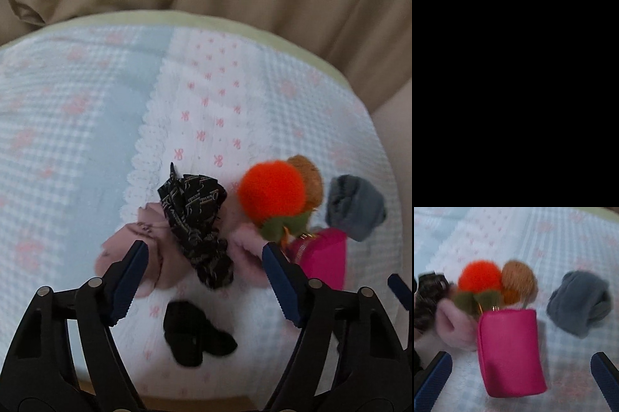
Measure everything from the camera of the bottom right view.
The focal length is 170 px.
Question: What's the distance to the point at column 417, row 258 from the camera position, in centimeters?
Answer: 34.1 centimeters.

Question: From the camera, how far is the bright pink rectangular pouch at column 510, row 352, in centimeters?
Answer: 17.3 centimeters.

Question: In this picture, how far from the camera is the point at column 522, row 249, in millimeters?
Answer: 338 millimeters.

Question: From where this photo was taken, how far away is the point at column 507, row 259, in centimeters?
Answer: 32.3 centimeters.

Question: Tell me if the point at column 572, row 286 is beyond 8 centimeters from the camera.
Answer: Yes.

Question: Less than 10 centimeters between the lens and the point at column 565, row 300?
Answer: No.

